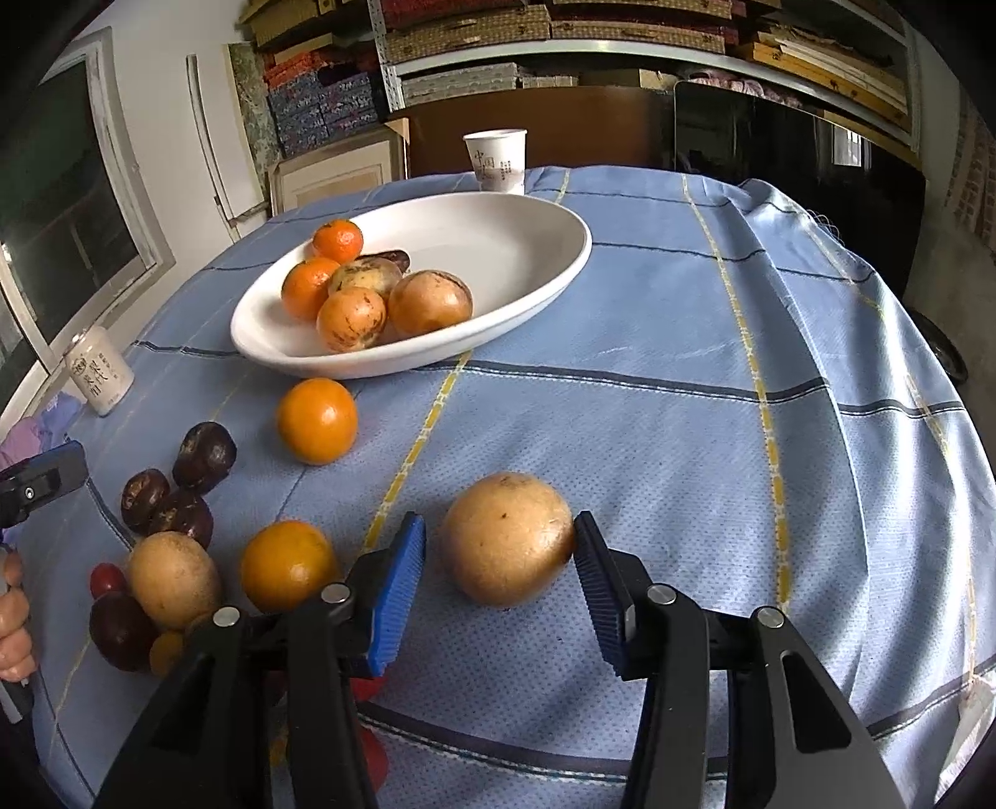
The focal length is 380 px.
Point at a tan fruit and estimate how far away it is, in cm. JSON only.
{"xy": [508, 538], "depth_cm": 10.7}
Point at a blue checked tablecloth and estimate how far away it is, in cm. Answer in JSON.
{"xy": [654, 348], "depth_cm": 19.2}
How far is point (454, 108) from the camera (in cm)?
92.4
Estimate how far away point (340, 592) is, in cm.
7.7
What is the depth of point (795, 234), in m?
0.28
